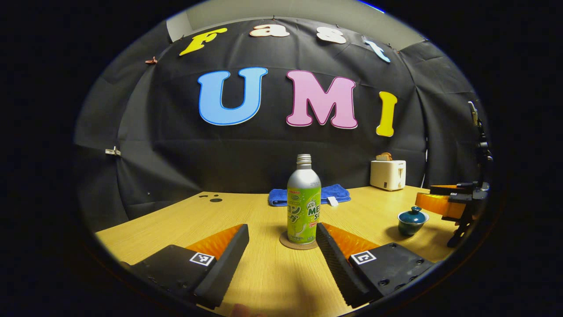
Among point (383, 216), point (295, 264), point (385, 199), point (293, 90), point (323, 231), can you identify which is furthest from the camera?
point (293, 90)

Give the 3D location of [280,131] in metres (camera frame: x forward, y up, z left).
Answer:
(0.549, 0.131, 0.017)

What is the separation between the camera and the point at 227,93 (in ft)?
1.64

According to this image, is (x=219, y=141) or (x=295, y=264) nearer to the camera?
(x=295, y=264)

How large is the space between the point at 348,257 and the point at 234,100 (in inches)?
24.18

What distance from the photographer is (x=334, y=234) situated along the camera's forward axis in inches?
4.35

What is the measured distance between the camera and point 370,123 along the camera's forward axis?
605mm

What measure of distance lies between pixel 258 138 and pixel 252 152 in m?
0.07

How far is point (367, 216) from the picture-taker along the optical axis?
0.31 metres

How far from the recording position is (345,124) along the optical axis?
573 mm

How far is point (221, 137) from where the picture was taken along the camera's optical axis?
534 mm

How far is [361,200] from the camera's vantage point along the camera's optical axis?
462 millimetres

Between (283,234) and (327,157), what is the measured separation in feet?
1.43

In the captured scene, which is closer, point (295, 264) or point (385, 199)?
point (295, 264)

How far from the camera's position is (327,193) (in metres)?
0.54

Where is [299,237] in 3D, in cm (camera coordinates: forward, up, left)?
(21.3, -15.1, -2.6)

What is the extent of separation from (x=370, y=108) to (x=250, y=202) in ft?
2.46

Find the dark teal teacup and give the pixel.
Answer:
[412,220]

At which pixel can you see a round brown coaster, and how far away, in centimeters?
[297,247], 20.6 centimeters
